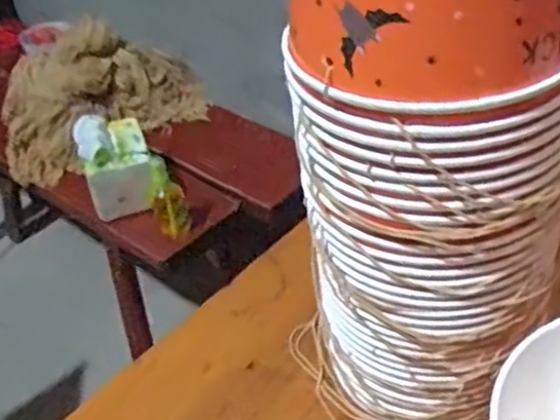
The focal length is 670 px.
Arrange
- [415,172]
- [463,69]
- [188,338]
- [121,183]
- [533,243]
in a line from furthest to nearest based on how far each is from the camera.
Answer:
1. [121,183]
2. [188,338]
3. [533,243]
4. [415,172]
5. [463,69]

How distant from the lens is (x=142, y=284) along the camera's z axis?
1.07 meters

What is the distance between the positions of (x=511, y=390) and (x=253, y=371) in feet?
0.73

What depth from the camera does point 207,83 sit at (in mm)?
1264

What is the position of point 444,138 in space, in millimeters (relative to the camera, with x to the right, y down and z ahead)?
(80, -34, 317)

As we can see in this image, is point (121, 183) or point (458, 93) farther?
point (121, 183)

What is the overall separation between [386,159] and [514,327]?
0.490 feet

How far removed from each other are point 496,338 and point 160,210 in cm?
65.7

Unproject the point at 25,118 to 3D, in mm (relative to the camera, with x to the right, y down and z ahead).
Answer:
(-380, -135, 1099)

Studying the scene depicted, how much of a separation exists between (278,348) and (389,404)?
12.2 cm

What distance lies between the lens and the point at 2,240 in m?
1.76

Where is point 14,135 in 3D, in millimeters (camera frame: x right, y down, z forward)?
(-396, -110, 1099)

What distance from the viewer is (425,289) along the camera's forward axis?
379 mm

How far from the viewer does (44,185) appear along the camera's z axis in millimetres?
1124

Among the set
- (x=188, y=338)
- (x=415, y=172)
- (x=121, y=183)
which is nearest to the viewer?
(x=415, y=172)

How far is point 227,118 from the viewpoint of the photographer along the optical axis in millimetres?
1318

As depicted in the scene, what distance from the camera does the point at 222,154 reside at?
134.4cm

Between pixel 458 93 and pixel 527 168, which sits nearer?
pixel 458 93

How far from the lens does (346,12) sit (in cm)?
30.5

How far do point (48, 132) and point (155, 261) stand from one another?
29.2cm

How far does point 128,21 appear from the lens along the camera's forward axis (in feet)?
3.79

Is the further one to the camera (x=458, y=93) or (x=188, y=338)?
(x=188, y=338)

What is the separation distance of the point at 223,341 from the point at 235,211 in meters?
0.47
